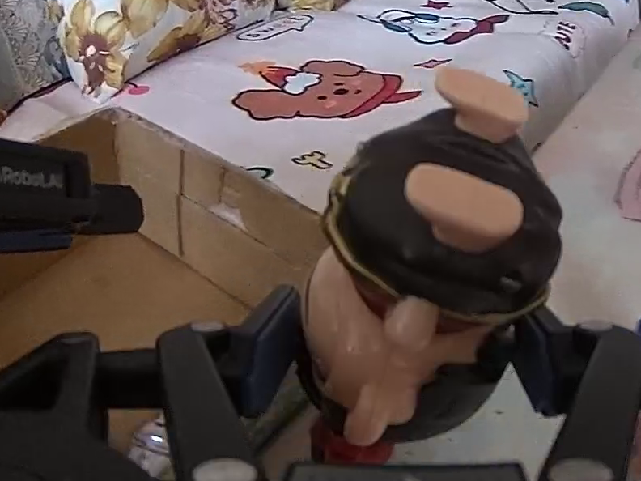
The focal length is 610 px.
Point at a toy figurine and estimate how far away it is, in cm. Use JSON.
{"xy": [441, 223], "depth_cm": 9.4}
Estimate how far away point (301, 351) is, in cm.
11.5
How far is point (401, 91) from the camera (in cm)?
90.1
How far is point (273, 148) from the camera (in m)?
0.752
